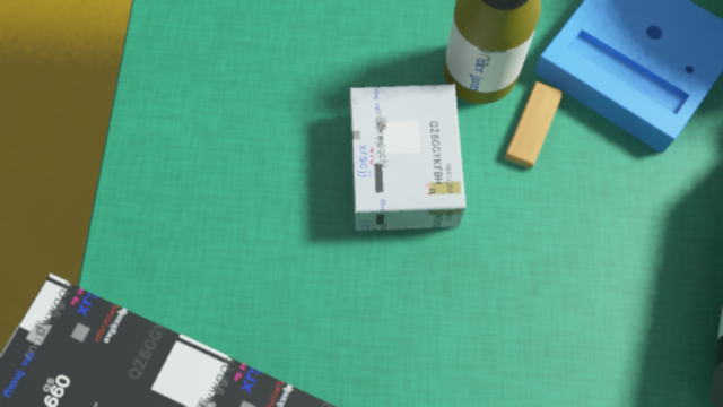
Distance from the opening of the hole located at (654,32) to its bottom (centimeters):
0.9 centimetres
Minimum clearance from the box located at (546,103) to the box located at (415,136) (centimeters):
2.9 centimetres
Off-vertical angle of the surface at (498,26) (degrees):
25°
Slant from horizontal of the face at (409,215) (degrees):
89°
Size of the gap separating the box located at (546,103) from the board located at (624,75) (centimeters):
0.5 centimetres
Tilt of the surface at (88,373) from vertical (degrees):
90°
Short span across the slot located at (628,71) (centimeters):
1.5 centimetres
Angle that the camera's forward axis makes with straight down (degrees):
20°
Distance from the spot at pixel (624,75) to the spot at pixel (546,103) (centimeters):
4.7 centimetres
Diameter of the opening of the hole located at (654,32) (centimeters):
0.9 centimetres
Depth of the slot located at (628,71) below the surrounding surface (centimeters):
0.5 centimetres
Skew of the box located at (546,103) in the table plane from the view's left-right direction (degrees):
66°
